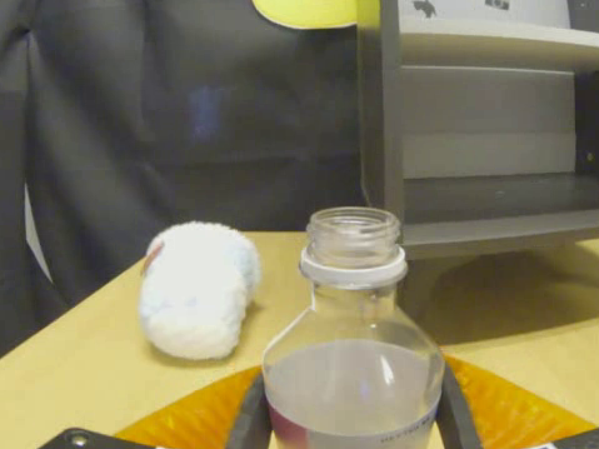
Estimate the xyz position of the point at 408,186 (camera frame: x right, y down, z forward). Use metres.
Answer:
(0.150, -0.057, 0.534)

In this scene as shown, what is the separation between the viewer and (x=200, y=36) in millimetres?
710

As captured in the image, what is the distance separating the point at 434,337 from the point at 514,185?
270mm

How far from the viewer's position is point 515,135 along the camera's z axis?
554 millimetres

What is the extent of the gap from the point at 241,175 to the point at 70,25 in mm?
570

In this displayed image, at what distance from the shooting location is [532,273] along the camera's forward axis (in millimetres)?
510

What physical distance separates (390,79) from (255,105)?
497 millimetres

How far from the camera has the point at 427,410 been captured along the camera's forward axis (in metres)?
0.109

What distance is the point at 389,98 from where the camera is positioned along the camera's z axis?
11.78 inches

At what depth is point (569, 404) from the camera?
26.0 centimetres

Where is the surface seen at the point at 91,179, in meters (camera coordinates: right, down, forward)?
(-0.463, -0.095, 0.797)

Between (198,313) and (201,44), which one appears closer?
(198,313)

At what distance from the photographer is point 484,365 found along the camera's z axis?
0.345 meters

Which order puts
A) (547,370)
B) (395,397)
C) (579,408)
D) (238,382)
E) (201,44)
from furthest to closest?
(201,44) > (547,370) > (579,408) > (238,382) > (395,397)

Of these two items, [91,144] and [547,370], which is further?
[91,144]

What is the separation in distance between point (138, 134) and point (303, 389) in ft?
2.639

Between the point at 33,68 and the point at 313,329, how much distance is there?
94.5 cm

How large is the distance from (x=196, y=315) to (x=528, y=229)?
332 mm

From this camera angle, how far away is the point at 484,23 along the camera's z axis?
0.911 ft

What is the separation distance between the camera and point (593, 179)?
1.588ft

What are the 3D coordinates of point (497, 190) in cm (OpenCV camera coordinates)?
(25.8, -4.5, 47.7)

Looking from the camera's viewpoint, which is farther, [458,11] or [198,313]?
[458,11]

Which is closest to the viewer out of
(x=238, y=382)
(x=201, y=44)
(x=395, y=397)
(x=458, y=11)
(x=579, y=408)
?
(x=395, y=397)
